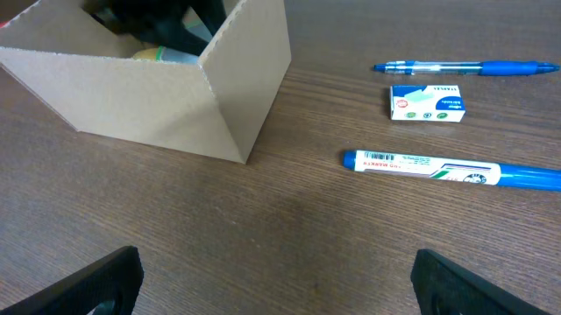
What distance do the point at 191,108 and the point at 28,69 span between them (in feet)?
0.442

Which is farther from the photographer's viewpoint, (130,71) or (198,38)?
(198,38)

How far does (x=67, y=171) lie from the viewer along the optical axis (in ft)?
0.867

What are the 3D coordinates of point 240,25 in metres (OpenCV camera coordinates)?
(-0.024, -0.085, 0.184)

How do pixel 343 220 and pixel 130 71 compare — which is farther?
pixel 343 220

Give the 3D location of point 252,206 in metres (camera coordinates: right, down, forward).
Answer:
(-0.020, 0.038, 0.215)

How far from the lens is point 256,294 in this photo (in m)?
0.181

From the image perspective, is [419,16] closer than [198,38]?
No

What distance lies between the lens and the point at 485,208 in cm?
18.8

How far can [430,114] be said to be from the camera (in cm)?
22.4

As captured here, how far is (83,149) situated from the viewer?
0.278 m

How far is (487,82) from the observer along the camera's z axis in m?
0.245

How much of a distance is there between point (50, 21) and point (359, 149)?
286mm

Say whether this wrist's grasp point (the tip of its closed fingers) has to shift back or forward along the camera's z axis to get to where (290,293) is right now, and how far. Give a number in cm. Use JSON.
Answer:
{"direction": "forward", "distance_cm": 8.4}

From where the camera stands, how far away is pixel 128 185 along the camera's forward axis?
24.5 cm

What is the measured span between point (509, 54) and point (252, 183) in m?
0.263

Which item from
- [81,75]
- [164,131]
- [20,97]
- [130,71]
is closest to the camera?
[130,71]

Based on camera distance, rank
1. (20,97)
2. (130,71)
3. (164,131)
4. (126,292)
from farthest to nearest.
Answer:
(20,97) → (164,131) → (130,71) → (126,292)

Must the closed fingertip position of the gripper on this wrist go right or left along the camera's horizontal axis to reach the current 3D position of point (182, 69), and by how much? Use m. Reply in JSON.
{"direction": "left", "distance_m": 0.053}

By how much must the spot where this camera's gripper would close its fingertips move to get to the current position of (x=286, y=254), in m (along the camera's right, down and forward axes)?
(0.006, 0.031, 0.097)

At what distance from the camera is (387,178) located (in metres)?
0.210

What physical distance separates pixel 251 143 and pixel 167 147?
81mm

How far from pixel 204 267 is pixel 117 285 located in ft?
0.398

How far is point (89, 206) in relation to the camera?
23.8 centimetres

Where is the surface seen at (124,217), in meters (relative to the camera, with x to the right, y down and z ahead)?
(-0.123, 0.049, 0.228)

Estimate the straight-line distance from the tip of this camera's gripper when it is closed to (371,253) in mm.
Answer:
112

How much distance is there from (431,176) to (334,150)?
0.073 m
